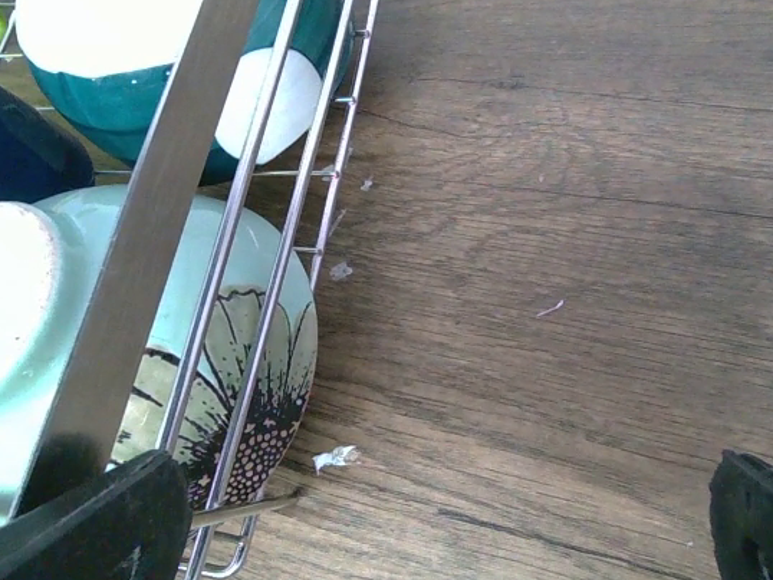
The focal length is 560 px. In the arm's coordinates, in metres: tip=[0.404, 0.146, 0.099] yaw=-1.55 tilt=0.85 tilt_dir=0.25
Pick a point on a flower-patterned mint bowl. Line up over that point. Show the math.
Flower-patterned mint bowl: pixel (45, 249)
Spot straight below the gripper: (515, 497)
Gap right in the image ≈ -0.095 m
Gap up in the image ≈ 0.052 m
Image right, in the arm's axes = (cos(yaw), sin(yaw)) = (cos(-1.55), sin(-1.55)) = (0.021, -1.000)
Image up, in the arm's axes = (-sin(yaw), cos(yaw)) = (1.000, 0.021)
Move = gap right × image right + gap up × image up = -0.095 × (0.021, -1.000) + 0.052 × (1.000, 0.021) = (0.050, 0.096) m
Goal = tip + move = (0.404, 0.146) + (0.050, 0.096) = (0.454, 0.242) m
Length of the move = √(0.050² + 0.096²) = 0.108 m
Lined up before the move (within 0.02 m)? 0.108 ≥ 0.02, so no
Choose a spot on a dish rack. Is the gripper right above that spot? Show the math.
Dish rack: pixel (92, 394)
Spot straight below the gripper: (515, 497)
Gap right in the image ≈ -0.052 m
Gap up in the image ≈ 0.013 m
Image right, in the arm's axes = (cos(yaw), sin(yaw)) = (cos(-1.55), sin(-1.55)) = (0.021, -1.000)
Image up, in the arm's axes = (-sin(yaw), cos(yaw)) = (1.000, 0.021)
Move = gap right × image right + gap up × image up = -0.052 × (0.021, -1.000) + 0.013 × (1.000, 0.021) = (0.012, 0.052) m
Goal = tip + move = (0.404, 0.146) + (0.012, 0.052) = (0.416, 0.198) m
Length of the move = √(0.012² + 0.052²) = 0.053 m
Lined up (within 0.02 m)? 0.053 ≥ 0.02, so no
